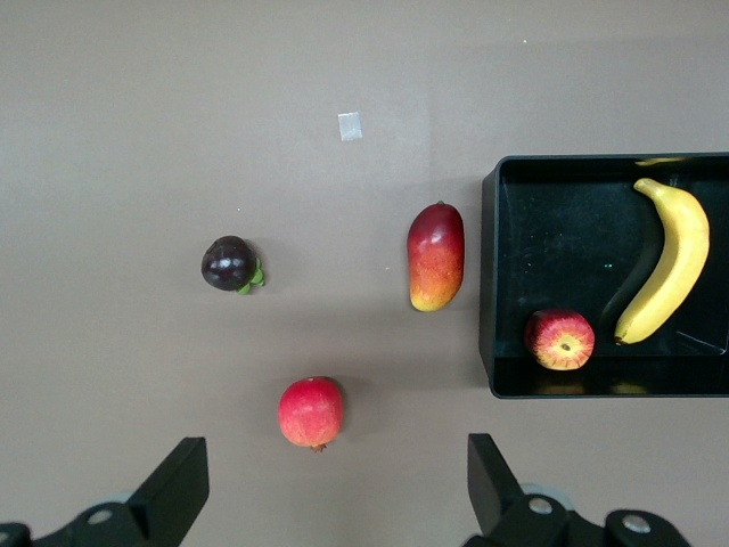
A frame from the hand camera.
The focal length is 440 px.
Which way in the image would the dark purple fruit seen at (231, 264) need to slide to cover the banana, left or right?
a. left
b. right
b
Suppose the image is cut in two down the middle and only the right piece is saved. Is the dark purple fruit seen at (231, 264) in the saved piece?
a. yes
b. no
b
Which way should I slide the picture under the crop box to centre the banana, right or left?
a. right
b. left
b
